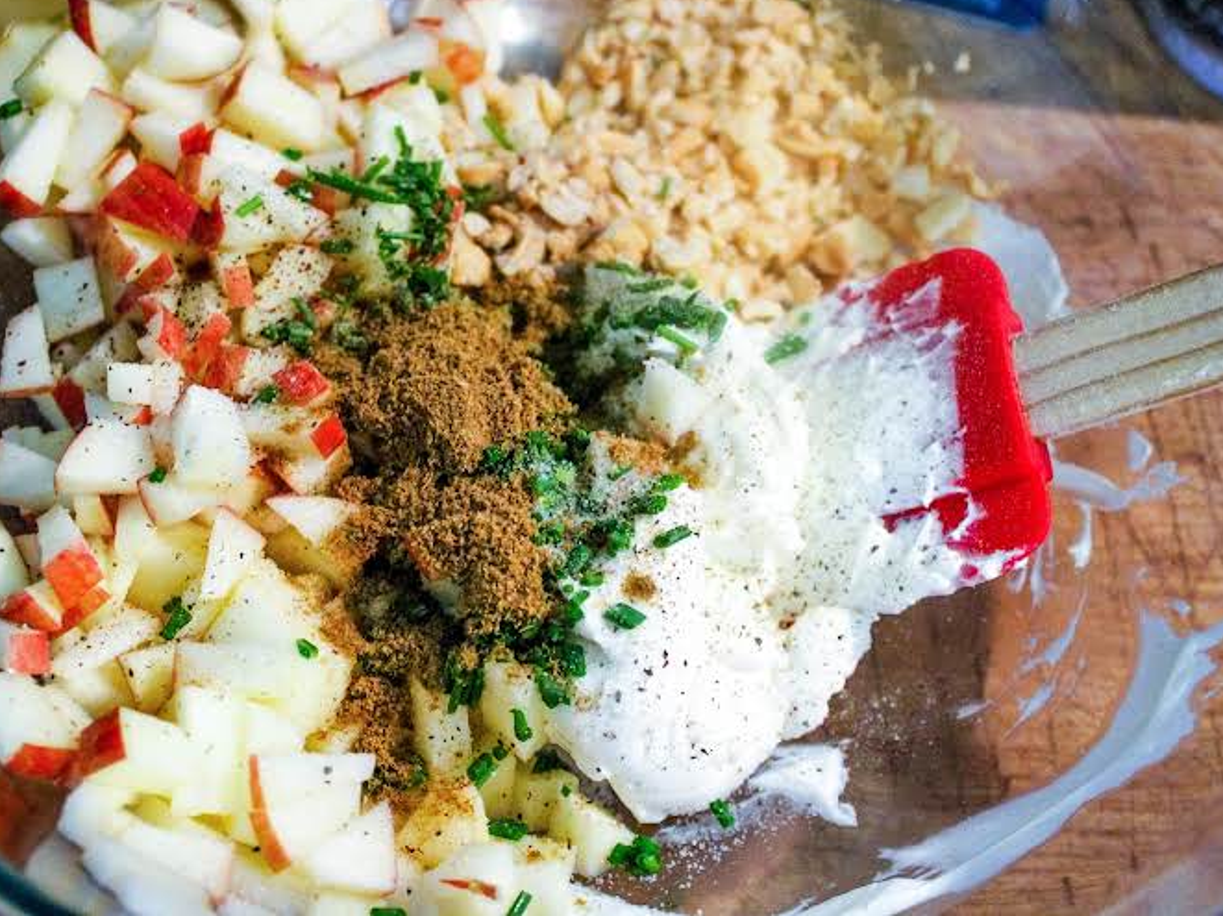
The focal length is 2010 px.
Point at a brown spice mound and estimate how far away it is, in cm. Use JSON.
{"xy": [450, 391], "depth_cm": 24.8}
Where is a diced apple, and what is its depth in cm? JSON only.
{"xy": [24, 722], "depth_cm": 23.5}
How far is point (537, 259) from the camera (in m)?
0.27
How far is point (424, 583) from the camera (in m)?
0.25
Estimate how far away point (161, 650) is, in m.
0.24
